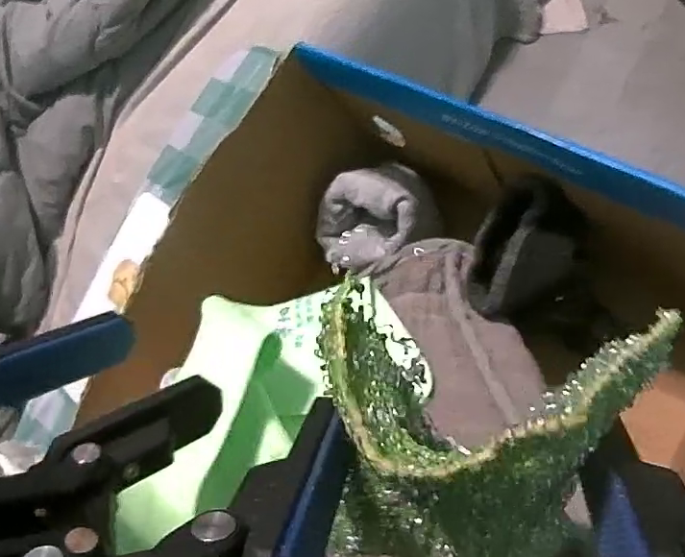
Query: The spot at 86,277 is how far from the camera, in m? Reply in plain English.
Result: Along the camera's viewing axis, the spot at 86,277 is 0.828 meters out.
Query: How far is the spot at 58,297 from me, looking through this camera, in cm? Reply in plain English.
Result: The depth of the spot at 58,297 is 84.4 centimeters.
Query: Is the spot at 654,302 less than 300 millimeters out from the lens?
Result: yes
